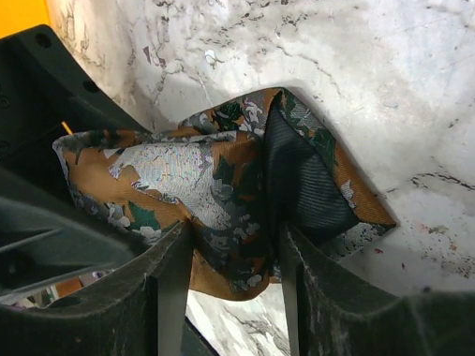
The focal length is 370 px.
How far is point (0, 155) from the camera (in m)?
0.177
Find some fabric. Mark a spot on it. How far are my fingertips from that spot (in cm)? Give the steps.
Where the fingertips would meet: pixel (239, 228), depth ≈ 14.9 cm
Fabric: pixel (252, 163), depth ≈ 13.1 cm
Forward = object depth - fingertip depth = 13.1 - 14.9 = -1.8 cm
Right of the fingertips ≈ 0.5 cm
Down from the fingertips ≈ -2.6 cm
Total distance = √(forward² + right² + down²) = √((-1.8)² + 0.5² + (-2.6)²) = 3.2 cm
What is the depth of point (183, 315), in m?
0.119
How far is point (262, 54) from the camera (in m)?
0.130
